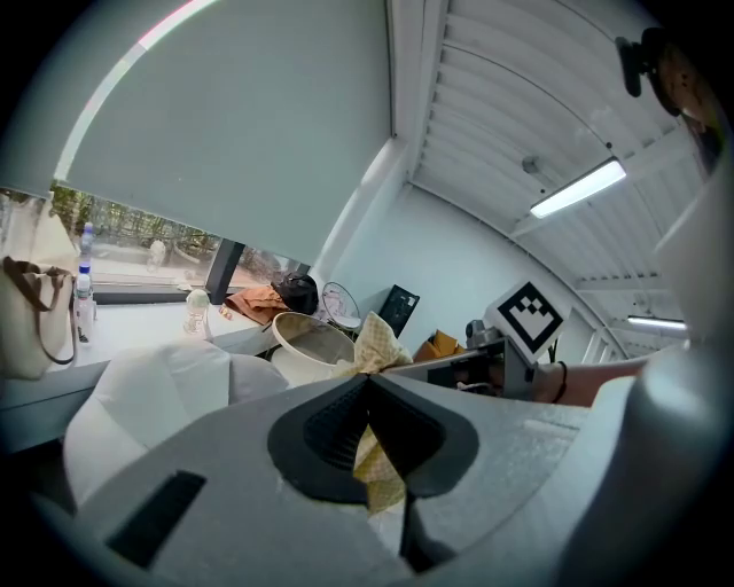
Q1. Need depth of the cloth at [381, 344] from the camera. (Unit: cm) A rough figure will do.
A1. 19cm

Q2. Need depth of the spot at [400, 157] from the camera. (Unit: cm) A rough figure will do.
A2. 171cm

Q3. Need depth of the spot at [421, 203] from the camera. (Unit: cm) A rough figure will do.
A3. 266cm

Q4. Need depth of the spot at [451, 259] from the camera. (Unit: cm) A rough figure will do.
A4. 260cm

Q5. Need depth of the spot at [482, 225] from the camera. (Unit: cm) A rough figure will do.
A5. 255cm

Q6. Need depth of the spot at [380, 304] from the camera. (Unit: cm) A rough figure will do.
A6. 270cm

